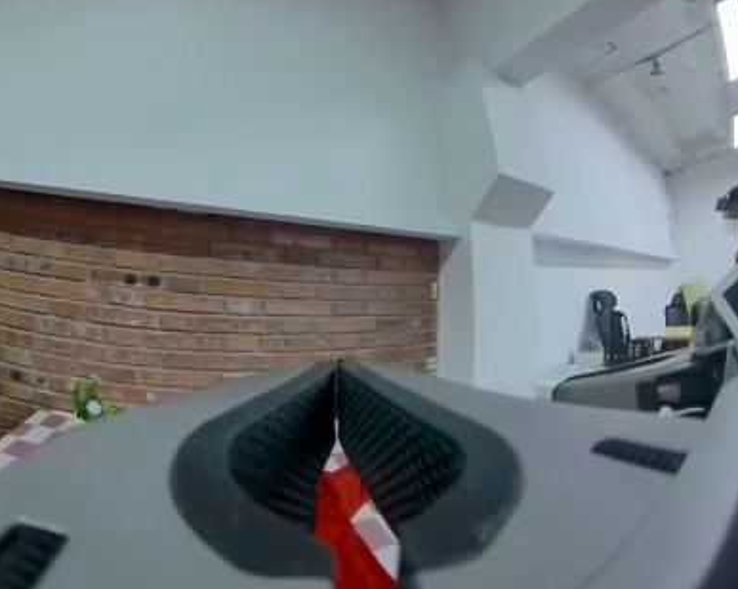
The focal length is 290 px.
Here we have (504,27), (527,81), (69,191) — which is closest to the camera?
(69,191)

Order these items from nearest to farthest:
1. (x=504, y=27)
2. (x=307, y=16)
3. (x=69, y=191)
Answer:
1. (x=69, y=191)
2. (x=307, y=16)
3. (x=504, y=27)

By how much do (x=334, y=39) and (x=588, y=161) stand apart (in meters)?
2.074

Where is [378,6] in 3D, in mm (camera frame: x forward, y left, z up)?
(922, -90, 1323)

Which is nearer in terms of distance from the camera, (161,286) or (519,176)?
(161,286)

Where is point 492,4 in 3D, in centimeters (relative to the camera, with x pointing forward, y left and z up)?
(84.9, -62.9, 125.8)

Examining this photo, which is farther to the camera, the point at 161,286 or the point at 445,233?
the point at 445,233

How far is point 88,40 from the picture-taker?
1.350ft

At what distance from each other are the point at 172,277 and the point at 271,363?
1.371 ft

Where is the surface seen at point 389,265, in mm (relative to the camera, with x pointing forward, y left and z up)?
(1129, -83, 110)

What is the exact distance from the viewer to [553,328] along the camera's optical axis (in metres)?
1.714

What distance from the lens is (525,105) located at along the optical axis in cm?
104.5

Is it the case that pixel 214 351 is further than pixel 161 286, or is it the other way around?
pixel 214 351

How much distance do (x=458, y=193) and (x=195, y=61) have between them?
1.083 meters

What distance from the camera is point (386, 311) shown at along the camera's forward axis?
1.127 meters

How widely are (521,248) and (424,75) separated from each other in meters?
0.897

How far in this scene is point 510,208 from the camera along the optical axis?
3.604 feet

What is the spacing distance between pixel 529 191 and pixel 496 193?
0.179 m

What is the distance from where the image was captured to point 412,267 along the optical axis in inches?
46.63

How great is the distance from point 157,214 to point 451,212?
41.87 inches

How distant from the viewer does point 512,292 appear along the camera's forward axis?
3.856 ft

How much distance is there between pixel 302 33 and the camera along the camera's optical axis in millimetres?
764

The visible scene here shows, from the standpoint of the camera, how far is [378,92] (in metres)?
0.930
